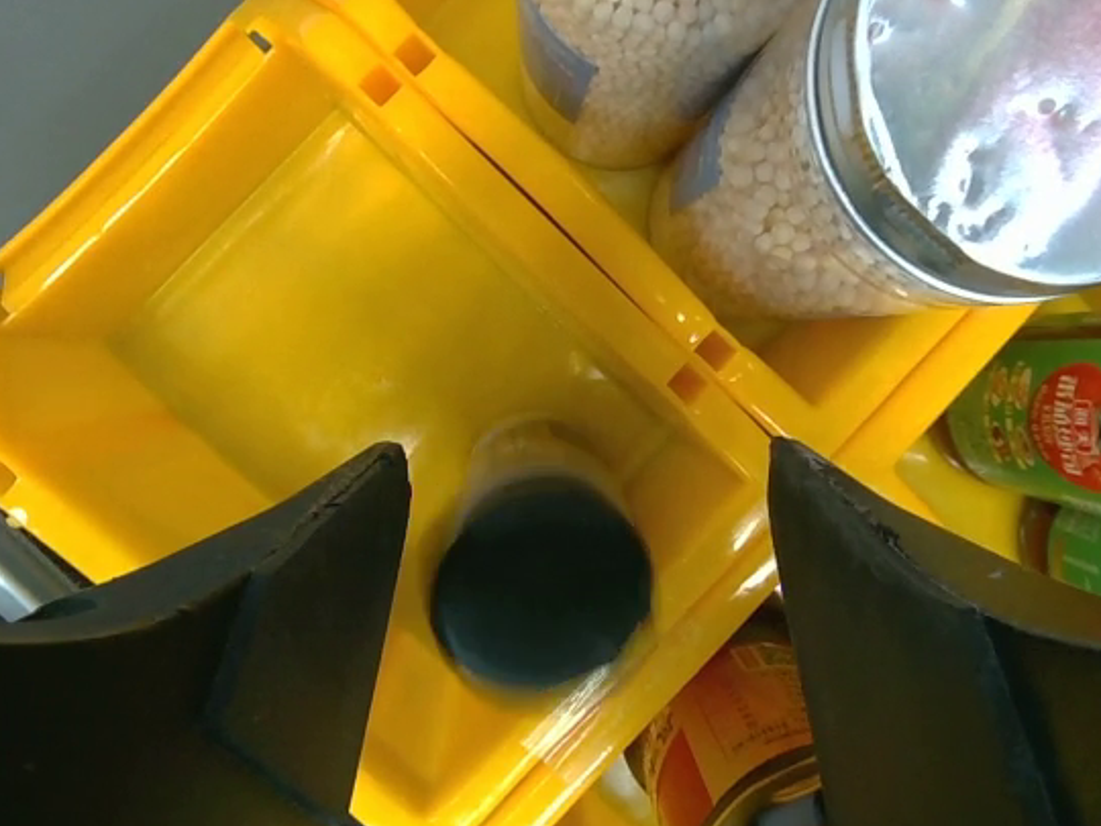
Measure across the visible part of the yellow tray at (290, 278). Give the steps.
Actual size ≈ 18.8 cm
Edge pixels: (79, 177), (646, 721)
Size in pixels = √((646 - 79)² + (721 - 177)²) = 786 px
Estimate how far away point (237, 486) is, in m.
0.228
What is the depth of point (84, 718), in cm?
5.6
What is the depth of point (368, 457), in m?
0.132
